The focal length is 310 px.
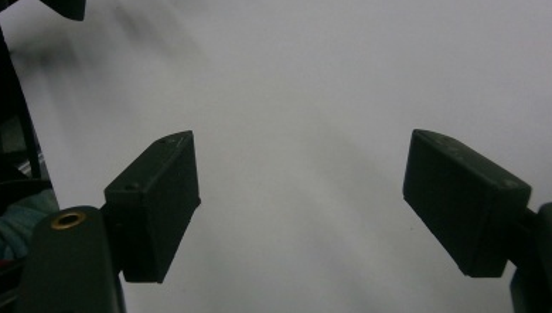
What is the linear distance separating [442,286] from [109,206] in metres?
0.16

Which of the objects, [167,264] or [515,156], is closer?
[167,264]

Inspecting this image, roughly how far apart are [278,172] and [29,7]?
44.0 cm

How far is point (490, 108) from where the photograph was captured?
0.653 feet

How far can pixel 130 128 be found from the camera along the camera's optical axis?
0.27m

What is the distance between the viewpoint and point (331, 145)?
21.4 centimetres

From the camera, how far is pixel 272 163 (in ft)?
0.72

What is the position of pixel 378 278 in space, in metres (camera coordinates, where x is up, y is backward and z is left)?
(-0.067, -0.168, -0.057)

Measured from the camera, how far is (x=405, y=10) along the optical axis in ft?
0.84

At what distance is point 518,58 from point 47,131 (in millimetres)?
397

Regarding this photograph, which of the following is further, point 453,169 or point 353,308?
point 353,308

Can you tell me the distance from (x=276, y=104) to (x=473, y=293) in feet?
0.57

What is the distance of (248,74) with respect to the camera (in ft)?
0.87

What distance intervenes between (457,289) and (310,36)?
21.6 centimetres

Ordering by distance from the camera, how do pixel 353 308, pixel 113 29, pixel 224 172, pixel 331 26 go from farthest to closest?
1. pixel 113 29
2. pixel 331 26
3. pixel 224 172
4. pixel 353 308

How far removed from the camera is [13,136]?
115.3 cm

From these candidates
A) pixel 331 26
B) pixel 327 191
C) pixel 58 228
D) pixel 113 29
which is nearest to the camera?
pixel 58 228

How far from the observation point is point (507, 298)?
15.0cm

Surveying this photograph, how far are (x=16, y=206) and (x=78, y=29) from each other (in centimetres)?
21.5

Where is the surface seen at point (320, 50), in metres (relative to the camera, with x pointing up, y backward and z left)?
(0.089, -0.257, -0.037)

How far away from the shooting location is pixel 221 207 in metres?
0.21

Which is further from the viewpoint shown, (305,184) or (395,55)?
(395,55)

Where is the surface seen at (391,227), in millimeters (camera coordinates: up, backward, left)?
(-42, -179, -68)
